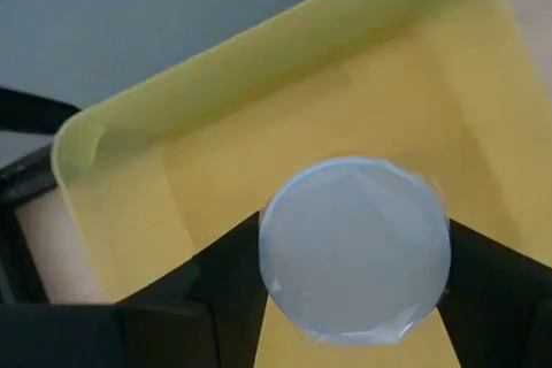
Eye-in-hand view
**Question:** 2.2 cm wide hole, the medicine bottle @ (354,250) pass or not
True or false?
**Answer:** false

